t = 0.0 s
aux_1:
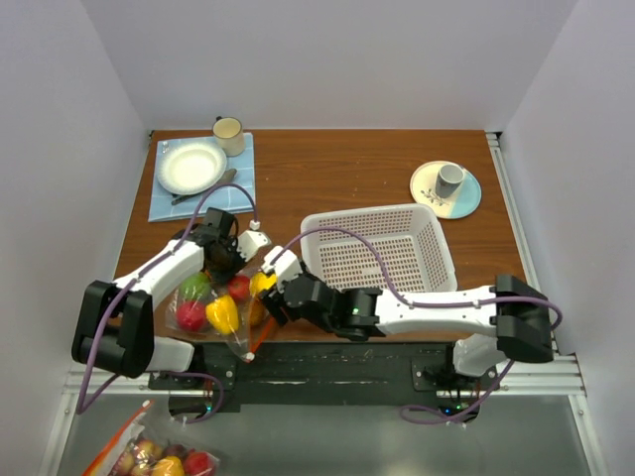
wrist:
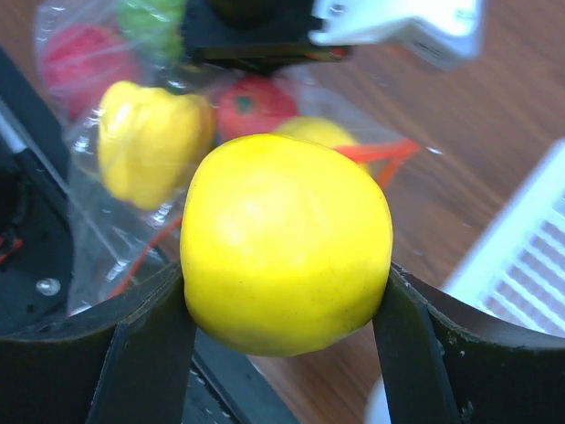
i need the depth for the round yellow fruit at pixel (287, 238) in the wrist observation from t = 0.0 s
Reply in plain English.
About 98 millimeters.
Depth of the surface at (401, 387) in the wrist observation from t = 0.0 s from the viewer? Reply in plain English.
I'd estimate 103 millimeters.
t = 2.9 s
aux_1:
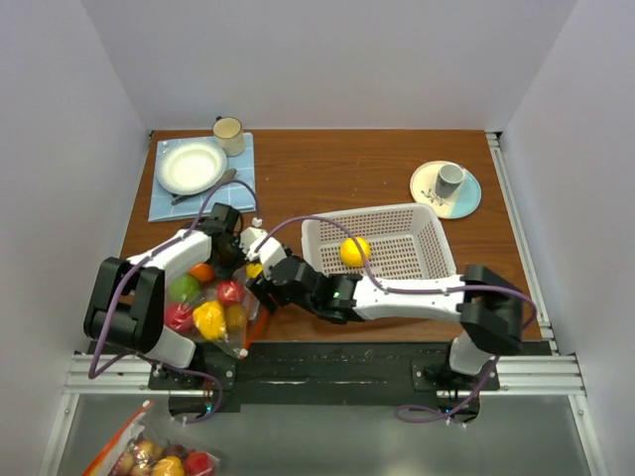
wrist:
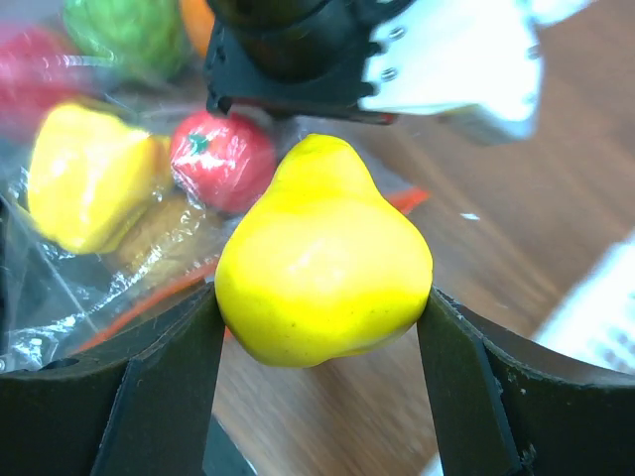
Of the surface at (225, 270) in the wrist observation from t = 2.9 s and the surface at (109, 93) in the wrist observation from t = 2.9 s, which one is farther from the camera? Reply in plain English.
The surface at (109, 93) in the wrist observation from t = 2.9 s, by depth.
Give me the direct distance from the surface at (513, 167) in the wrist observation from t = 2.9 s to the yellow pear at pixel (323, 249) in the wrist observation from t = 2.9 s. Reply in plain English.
roughly 237 millimeters
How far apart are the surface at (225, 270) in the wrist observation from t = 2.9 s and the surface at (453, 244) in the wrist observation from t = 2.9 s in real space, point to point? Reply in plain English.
204 millimeters
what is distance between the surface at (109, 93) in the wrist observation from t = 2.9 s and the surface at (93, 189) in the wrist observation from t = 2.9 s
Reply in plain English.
Just about 86 millimeters.
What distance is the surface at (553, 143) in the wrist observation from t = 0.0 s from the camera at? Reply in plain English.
Close to 300 millimeters.
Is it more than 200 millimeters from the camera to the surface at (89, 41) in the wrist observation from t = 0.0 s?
yes
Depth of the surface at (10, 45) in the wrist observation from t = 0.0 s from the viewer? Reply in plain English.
Around 338 millimeters.
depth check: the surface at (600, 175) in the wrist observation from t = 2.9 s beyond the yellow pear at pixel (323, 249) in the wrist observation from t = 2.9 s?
yes
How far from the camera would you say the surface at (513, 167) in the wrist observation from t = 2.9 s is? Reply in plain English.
Close to 292 millimeters.
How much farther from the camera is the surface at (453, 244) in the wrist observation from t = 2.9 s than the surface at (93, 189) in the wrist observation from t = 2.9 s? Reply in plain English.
Something like 60 millimeters.
